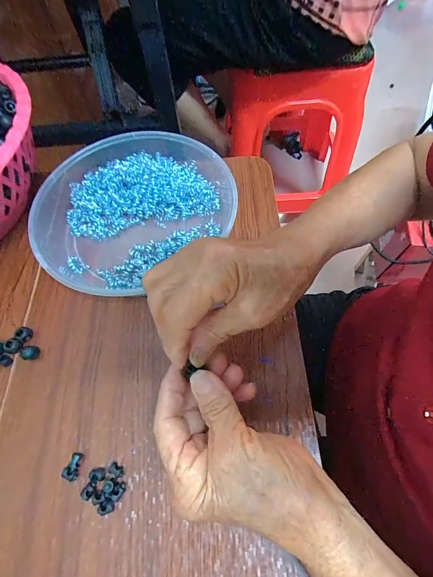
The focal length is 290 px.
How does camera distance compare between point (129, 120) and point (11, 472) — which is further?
point (129, 120)

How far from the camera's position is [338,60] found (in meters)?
0.59

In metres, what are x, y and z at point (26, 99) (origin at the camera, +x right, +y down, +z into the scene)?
(-0.211, -0.210, 0.318)

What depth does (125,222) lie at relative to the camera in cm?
35.4

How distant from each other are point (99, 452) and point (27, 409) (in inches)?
3.33

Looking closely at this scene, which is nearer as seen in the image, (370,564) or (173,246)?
(370,564)

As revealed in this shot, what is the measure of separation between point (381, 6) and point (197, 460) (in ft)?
2.66

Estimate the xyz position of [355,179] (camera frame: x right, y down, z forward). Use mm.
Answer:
(126, -98, 259)

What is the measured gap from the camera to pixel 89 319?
30.7cm

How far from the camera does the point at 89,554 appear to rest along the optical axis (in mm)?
224

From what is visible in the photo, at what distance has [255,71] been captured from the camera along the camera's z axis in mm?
603

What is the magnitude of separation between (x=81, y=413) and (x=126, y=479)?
0.07m

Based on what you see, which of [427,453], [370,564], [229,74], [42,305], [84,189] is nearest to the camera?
[370,564]

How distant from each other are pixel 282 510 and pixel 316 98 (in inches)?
30.46

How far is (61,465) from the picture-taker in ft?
0.82

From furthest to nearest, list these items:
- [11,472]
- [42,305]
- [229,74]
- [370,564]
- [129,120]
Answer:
[229,74]
[129,120]
[42,305]
[11,472]
[370,564]

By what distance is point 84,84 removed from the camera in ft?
1.54

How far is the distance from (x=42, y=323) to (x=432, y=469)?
1.196 ft

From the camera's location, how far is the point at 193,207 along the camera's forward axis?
1.158 feet

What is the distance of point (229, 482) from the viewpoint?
0.503 ft

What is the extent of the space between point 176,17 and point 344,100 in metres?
0.41

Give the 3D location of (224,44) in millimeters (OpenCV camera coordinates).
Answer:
(15, -471, 555)

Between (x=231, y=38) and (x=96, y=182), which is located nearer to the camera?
(x=96, y=182)
